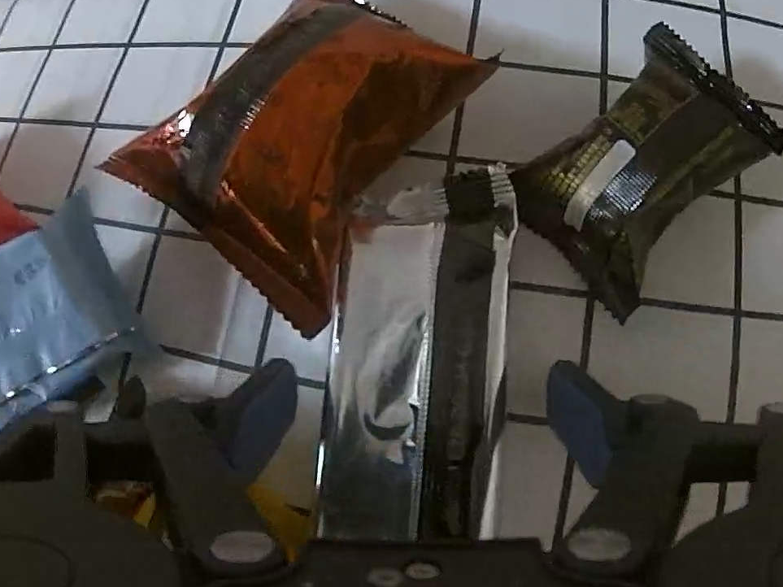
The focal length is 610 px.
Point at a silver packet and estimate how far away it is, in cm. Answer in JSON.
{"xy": [406, 464], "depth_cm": 14.1}
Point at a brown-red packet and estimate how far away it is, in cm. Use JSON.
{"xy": [267, 159], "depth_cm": 14.7}
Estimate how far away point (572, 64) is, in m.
0.199
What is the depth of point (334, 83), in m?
0.150
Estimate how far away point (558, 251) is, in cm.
17.7
